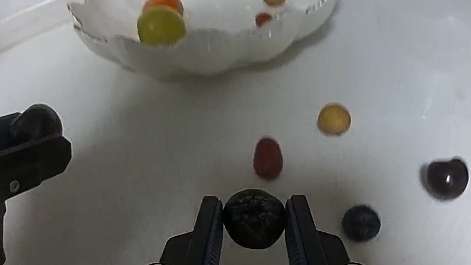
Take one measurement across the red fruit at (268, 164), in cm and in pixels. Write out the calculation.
True size: about 2.9 cm
Opposite edges: (268, 137), (268, 180)
Size in the image = 180 - 137 = 43 px
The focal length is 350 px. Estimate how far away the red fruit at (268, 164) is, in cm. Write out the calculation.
Depth = focal length * true size / size in the image = 350 * 2.9 / 43 = 23.6 cm
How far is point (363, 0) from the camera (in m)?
0.404
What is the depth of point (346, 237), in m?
0.192
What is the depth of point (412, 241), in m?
0.183
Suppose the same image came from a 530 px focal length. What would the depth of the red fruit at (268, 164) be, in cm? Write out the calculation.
Depth = focal length * true size / size in the image = 530 * 2.9 / 43 = 35.7 cm
